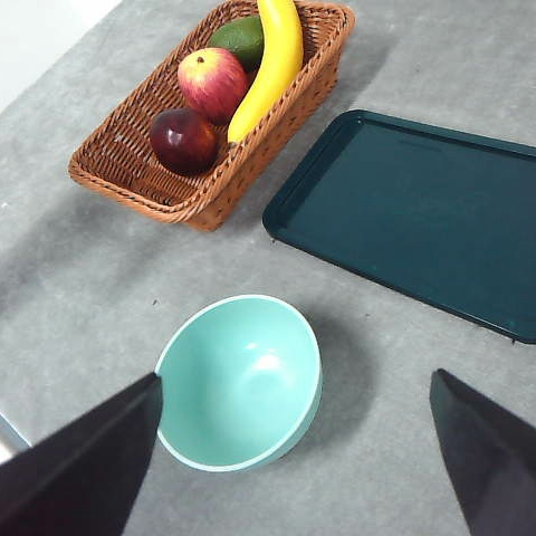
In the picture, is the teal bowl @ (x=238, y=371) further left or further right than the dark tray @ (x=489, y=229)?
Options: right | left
left
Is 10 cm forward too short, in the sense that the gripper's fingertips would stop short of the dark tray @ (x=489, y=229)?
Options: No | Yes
Yes
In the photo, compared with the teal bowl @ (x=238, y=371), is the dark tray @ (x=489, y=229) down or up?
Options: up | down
up
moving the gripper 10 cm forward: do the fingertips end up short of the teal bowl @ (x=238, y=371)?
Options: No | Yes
Yes
